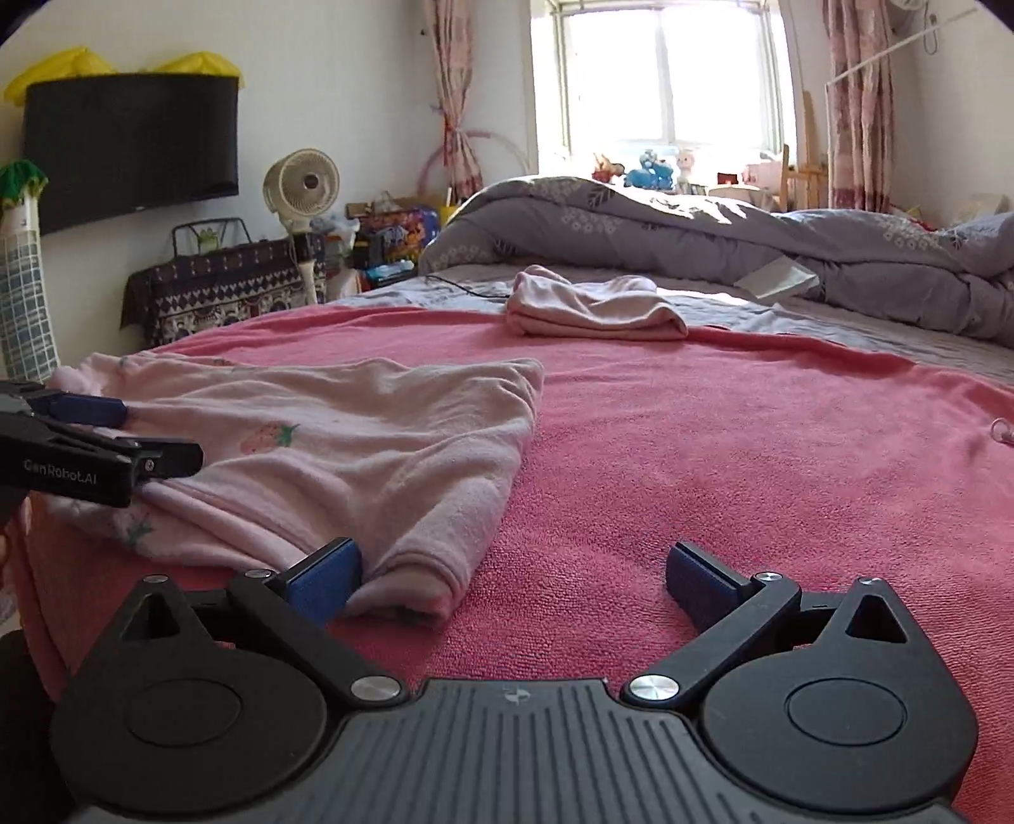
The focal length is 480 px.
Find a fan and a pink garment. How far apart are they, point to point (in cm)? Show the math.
Fan: pixel (301, 184), depth ~ 134.3 cm
Pink garment: pixel (625, 307), depth ~ 49.5 cm
Difference across the image ~ 112.4 cm
Depth difference = 134.3 - 49.5 = 84.8 cm
Distance = sqrt(difference across the image**2 + depth difference**2) = sqrt(112.4**2 + 84.8**2) = 140.8 cm
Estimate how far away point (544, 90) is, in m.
2.33
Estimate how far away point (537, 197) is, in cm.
108.5
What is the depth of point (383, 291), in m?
0.84
